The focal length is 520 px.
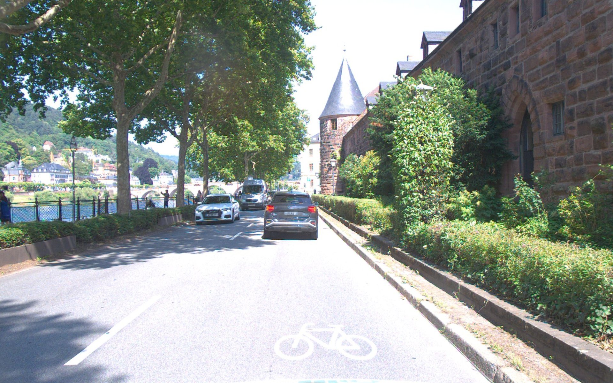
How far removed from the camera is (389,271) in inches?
356

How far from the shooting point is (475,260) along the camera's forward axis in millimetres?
6867

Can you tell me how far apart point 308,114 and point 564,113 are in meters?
62.9

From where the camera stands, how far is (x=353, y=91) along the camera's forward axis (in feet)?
247

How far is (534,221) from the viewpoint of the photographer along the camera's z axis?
13820mm

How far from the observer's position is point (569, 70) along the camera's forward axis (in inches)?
621

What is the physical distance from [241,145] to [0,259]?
195 feet

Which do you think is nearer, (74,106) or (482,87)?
(482,87)

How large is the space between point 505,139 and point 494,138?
454 millimetres

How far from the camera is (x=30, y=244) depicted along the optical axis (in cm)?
1191

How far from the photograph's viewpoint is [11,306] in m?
7.13

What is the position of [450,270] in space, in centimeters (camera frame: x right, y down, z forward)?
(205, 116, 762)

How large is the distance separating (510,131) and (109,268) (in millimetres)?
16080

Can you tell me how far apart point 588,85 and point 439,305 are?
37.5 feet

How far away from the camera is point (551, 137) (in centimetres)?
1705

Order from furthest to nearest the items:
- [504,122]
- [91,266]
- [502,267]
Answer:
[504,122]
[91,266]
[502,267]

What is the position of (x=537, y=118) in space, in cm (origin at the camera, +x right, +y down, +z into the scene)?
(782, -230, 1782)

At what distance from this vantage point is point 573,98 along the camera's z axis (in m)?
15.5

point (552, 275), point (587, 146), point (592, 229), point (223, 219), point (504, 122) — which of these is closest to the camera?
point (552, 275)

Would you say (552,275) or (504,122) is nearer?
(552,275)

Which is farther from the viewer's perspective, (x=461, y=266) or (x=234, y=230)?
(x=234, y=230)

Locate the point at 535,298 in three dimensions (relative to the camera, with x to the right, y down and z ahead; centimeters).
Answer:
(222, 104, 510)

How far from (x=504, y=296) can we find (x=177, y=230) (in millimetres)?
18664
